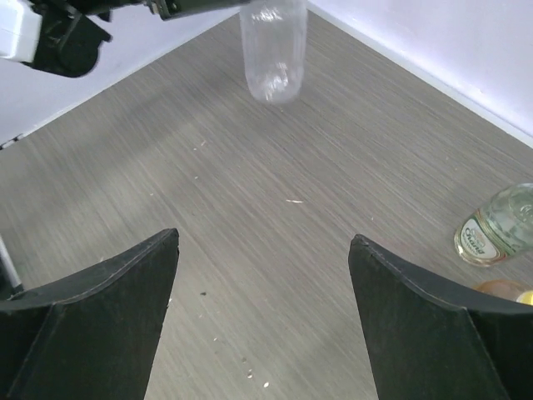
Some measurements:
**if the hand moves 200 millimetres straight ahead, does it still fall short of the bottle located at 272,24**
Yes.

